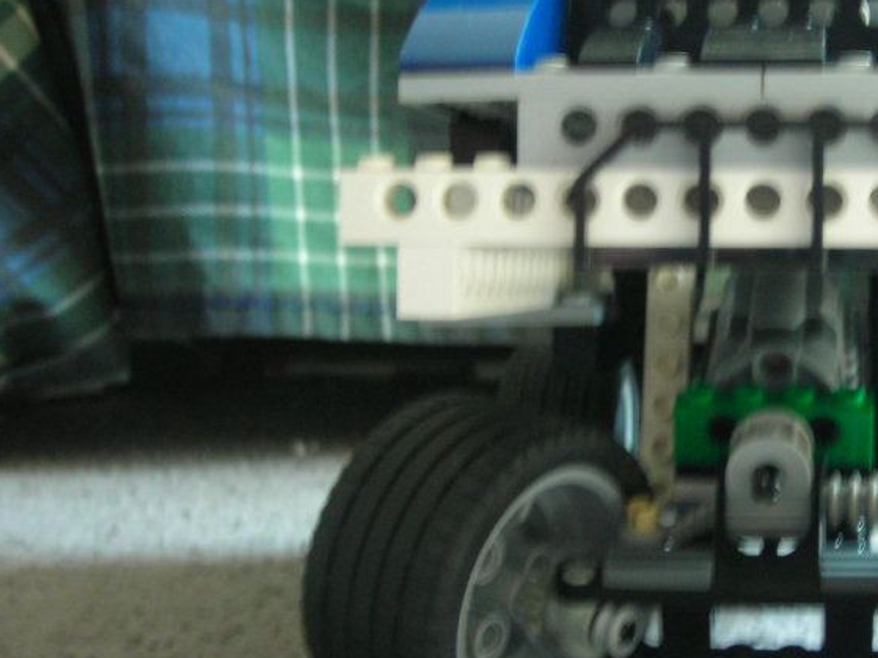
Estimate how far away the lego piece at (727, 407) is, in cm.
28.3
